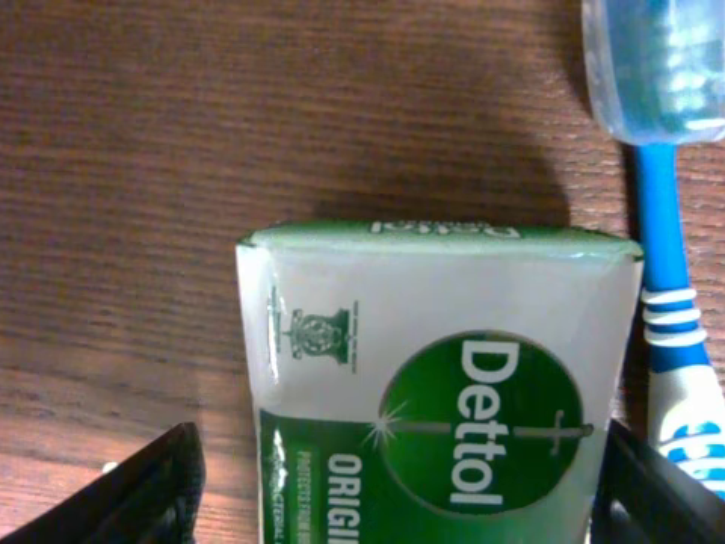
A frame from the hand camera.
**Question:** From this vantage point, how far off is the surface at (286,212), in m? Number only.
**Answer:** 0.092

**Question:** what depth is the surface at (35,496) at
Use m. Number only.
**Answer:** 0.110

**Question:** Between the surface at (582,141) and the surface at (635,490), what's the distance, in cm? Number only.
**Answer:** 5.8

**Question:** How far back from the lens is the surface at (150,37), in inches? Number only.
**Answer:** 3.4

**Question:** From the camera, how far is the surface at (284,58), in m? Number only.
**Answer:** 0.086

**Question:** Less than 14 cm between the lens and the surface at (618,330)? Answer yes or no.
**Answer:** Yes

